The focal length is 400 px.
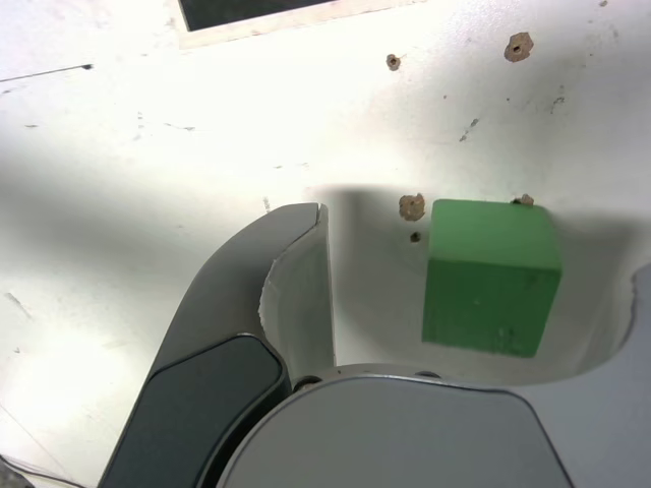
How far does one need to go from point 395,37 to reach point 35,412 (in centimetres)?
48.1

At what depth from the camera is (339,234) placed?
179 millimetres

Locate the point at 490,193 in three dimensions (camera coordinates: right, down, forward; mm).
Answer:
(64, -19, 150)

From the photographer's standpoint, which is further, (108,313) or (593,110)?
(108,313)

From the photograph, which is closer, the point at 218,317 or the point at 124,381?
the point at 218,317

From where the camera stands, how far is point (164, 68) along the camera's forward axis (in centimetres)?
15.6

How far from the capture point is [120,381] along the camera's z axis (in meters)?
0.312

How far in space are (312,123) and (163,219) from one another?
0.319ft

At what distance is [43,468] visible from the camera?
1.649ft

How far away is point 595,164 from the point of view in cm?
13.4

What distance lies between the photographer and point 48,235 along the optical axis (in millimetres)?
233

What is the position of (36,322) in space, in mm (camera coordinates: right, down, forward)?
(-215, 59, 295)

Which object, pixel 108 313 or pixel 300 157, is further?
pixel 108 313

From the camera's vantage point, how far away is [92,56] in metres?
0.161

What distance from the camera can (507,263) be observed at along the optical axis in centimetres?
11.4

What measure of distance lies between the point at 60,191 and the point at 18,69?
6.1cm

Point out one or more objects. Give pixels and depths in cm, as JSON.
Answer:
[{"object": "counter", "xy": [153, 151], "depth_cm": 18.0}]

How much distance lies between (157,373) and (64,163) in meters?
0.173
